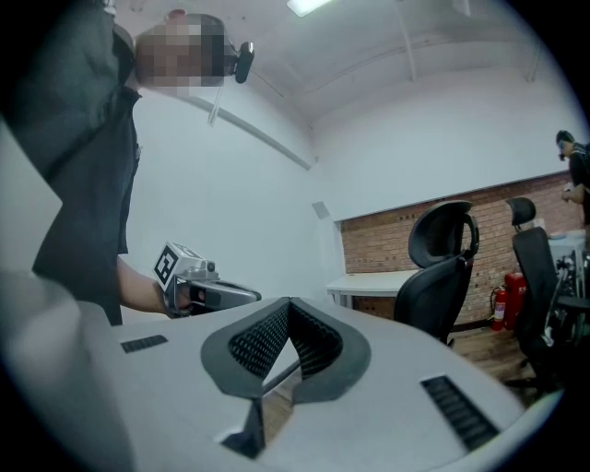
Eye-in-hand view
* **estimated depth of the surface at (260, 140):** 116.0 cm
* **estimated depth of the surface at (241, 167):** 97.6 cm
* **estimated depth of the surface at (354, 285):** 116.4 cm
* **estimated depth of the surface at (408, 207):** 129.2 cm
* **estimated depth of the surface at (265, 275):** 100.2 cm
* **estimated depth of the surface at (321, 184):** 189.1 cm
